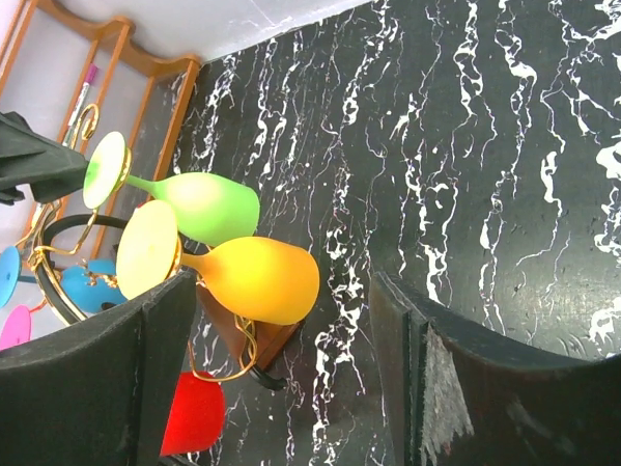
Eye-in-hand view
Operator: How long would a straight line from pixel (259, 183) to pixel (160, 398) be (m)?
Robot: approximately 0.546 metres
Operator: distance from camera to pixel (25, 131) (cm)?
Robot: approximately 35.7 centimetres
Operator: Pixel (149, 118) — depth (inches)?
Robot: approximately 35.5 inches
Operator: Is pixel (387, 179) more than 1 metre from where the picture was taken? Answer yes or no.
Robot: no
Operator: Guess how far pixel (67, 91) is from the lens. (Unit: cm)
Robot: approximately 81.1 centimetres
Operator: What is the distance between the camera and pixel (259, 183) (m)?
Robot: approximately 0.643 metres
